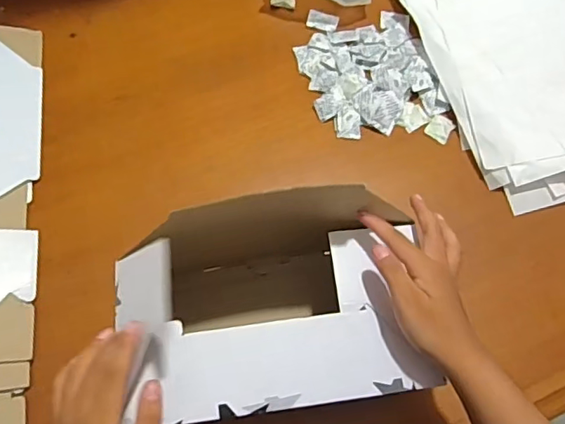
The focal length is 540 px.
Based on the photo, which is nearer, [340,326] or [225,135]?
[340,326]

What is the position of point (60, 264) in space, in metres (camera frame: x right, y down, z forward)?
(-0.245, 0.058, 0.604)

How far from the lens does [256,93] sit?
69.4 centimetres

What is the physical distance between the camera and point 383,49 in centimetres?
71.4

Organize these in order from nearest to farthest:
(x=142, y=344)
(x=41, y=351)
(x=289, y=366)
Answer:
(x=142, y=344) < (x=289, y=366) < (x=41, y=351)

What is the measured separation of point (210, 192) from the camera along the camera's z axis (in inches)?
25.88

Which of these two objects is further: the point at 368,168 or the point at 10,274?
the point at 368,168

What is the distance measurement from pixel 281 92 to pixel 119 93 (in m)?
0.205

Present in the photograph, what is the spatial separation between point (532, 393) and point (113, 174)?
1.719 feet

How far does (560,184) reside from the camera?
0.631 m

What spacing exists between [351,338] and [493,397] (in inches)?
4.78

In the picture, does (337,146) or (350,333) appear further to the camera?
(337,146)

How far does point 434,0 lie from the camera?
712 millimetres

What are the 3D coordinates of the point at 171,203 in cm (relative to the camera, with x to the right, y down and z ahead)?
(-13.3, -1.1, 65.3)

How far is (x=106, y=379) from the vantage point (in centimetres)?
39.6

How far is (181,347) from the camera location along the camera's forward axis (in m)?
0.463

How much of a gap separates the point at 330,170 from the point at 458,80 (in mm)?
198

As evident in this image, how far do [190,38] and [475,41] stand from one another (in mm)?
374

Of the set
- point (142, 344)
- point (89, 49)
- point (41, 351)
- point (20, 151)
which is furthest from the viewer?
point (89, 49)

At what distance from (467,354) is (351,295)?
4.39 inches

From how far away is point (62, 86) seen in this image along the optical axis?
0.684 metres

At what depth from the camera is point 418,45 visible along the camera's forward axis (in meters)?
0.707

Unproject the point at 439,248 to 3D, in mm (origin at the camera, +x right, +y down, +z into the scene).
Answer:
(137, 32, 474)
